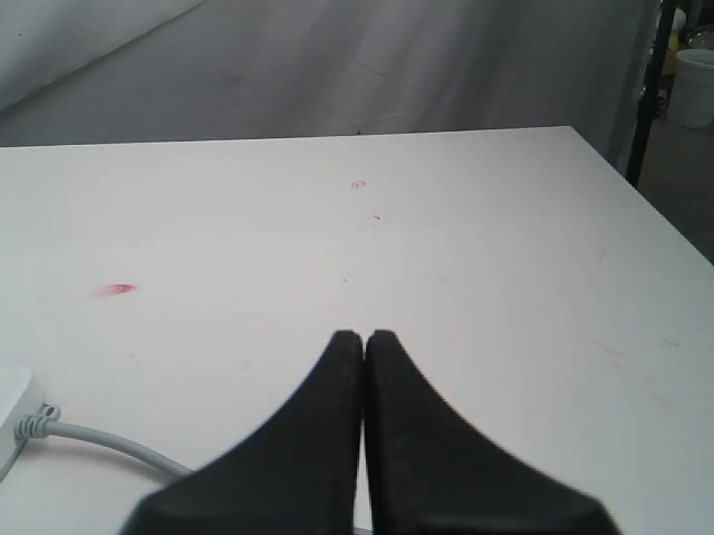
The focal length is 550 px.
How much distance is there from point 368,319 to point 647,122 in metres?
0.767

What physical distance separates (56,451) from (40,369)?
7.3cm

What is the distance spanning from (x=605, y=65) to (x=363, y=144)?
0.544 metres

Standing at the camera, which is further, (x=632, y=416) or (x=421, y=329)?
(x=421, y=329)

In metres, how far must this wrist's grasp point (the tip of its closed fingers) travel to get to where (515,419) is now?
0.233

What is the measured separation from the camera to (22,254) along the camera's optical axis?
46.8cm

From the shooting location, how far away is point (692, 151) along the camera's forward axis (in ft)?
7.733

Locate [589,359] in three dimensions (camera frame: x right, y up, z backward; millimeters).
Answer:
(153, -75, -363)

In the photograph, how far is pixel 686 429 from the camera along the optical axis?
317 mm

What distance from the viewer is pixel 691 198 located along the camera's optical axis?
6.614 ft

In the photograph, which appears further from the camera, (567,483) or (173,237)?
(173,237)

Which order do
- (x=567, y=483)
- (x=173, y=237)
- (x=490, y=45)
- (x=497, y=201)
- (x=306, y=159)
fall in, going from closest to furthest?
(x=567, y=483) < (x=173, y=237) < (x=497, y=201) < (x=306, y=159) < (x=490, y=45)

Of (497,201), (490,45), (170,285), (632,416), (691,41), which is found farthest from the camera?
(691,41)

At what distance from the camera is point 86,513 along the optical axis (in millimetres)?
276

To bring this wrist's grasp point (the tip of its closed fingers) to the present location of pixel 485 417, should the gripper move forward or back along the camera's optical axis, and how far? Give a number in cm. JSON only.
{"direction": "forward", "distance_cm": 20.4}

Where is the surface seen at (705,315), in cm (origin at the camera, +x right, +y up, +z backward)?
(25.0, -5.1, -39.6)

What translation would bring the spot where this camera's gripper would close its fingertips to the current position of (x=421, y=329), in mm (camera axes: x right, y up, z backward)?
(45, -26, -268)

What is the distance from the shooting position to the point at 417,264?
452mm

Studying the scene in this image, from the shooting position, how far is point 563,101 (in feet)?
3.223

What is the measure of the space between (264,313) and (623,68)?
2.752 feet

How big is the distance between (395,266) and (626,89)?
29.21 inches

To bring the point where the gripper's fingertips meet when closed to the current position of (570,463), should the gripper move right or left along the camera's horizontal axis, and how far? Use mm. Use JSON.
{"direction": "right", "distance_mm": 114}

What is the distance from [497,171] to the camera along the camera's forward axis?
23.45 inches

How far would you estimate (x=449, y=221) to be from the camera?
1.669ft

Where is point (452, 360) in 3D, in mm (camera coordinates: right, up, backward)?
(64, -76, -362)

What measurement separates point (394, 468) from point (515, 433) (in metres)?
0.277

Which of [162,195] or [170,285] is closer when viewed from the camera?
[170,285]
